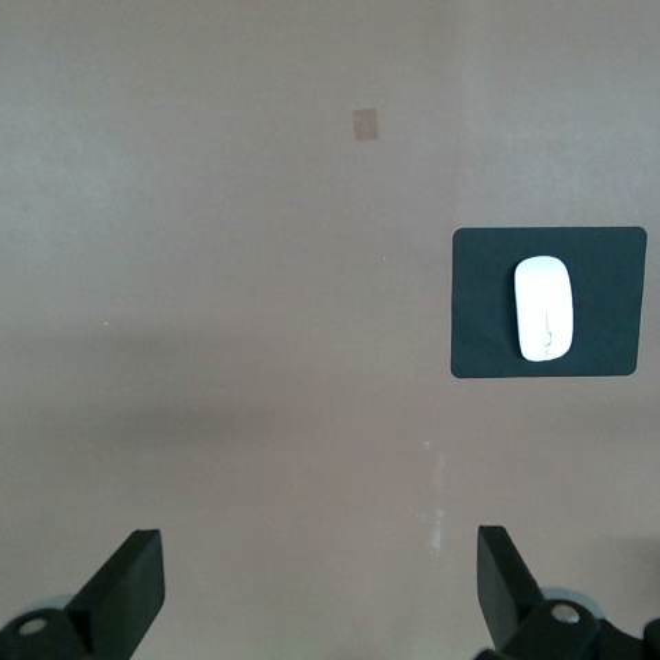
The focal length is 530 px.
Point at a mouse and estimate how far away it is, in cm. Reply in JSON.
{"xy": [542, 288], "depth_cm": 55.5}
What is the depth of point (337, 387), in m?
0.587
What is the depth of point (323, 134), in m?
0.537
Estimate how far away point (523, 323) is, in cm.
55.9
